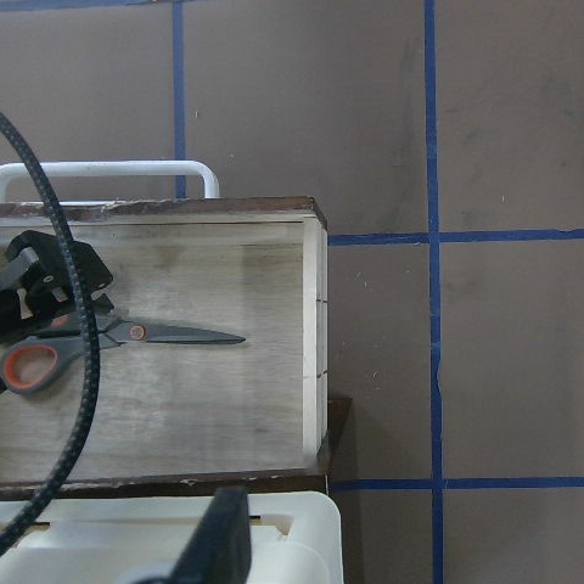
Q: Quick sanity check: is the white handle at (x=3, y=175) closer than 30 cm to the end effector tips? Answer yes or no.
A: No
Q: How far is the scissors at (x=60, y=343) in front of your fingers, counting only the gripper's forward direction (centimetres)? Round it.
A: Approximately 26 cm
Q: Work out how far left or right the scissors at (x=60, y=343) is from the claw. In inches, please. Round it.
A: Left by 10 in
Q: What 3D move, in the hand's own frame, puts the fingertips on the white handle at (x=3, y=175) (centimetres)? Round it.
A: Left by 28 cm / up by 12 cm / forward by 26 cm
